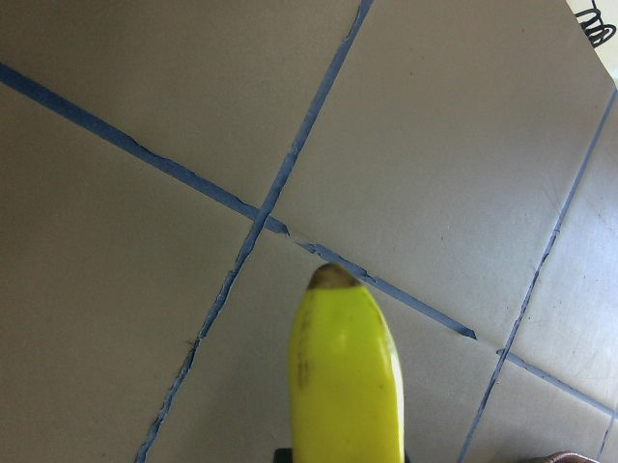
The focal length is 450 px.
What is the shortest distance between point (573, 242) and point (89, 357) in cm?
61.0

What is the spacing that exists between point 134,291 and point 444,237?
0.315m

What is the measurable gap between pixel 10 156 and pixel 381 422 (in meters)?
0.259

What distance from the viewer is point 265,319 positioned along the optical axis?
0.376m

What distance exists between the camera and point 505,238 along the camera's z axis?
1.762 feet

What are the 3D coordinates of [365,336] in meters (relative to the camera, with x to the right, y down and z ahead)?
(0.017, 0.031, 0.136)

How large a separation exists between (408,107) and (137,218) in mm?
264

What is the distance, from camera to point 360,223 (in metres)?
0.415

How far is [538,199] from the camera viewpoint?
561 mm

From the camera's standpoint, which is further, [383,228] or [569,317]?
[569,317]

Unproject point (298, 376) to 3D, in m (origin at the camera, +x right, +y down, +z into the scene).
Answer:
(-0.003, 0.043, 0.137)

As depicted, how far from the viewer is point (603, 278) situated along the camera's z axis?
2.261ft

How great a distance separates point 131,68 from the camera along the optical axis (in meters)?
0.292

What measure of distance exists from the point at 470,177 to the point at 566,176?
0.192 m

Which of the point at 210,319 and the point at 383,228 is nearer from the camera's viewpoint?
the point at 210,319

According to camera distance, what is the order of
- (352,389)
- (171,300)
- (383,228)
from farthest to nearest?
(383,228), (171,300), (352,389)

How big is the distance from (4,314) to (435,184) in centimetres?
38.1

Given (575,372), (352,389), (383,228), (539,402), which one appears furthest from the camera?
(575,372)

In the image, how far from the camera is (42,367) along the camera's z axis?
0.291 m

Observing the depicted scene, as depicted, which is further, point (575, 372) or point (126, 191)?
point (575, 372)

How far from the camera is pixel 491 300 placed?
0.542 m

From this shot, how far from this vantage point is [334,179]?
391mm

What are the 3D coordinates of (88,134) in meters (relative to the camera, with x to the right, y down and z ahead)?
(-0.140, -0.063, 0.285)
